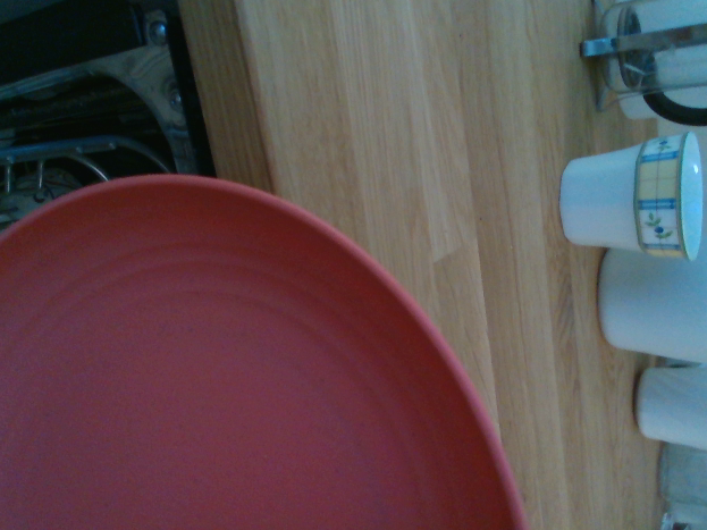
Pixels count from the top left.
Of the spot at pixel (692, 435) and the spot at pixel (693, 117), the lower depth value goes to the spot at pixel (693, 117).
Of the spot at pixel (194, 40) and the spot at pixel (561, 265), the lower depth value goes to the spot at pixel (194, 40).
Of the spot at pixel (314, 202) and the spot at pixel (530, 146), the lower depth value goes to the spot at pixel (314, 202).
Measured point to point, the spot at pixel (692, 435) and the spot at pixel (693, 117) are 294 mm apart.
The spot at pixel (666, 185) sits 421 mm from the camera.
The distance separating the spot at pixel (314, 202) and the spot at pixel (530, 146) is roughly 220 mm.
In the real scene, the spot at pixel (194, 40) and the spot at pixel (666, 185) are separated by 313 mm, point to point.
